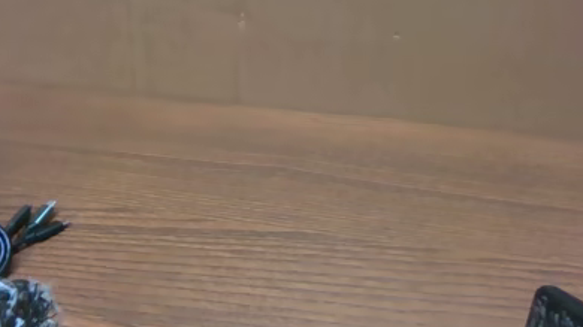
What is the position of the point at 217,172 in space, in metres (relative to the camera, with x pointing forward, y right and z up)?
(0.493, -0.075, -0.008)

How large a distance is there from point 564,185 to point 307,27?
0.336m

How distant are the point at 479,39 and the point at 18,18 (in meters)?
0.602

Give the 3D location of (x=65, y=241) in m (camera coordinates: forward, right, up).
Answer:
(0.393, -0.181, -0.062)

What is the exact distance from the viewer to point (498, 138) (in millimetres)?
587

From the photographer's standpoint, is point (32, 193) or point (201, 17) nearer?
point (32, 193)

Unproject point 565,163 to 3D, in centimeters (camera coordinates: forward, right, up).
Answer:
(53.6, 30.5, 0.0)

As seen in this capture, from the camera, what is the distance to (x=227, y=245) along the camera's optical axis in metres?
0.396

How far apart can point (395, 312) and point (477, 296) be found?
0.065 meters

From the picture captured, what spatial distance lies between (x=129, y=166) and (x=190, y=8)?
22.8 centimetres

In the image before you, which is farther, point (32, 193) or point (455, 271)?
point (32, 193)

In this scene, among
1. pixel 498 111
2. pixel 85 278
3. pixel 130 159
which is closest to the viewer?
pixel 85 278

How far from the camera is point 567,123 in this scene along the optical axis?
0.594m

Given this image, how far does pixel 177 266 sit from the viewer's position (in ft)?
1.224

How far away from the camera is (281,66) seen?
0.619 m

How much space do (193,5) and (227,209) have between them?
11.68 inches

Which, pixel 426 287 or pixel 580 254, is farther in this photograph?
pixel 580 254

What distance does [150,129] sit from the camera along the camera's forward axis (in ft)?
1.878

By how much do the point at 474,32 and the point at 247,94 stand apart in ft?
0.965

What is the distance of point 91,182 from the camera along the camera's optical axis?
0.468 m

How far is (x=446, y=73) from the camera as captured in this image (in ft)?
1.937

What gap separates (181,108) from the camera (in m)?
0.628

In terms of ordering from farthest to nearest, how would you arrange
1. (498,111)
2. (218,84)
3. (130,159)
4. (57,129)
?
1. (218,84)
2. (498,111)
3. (57,129)
4. (130,159)
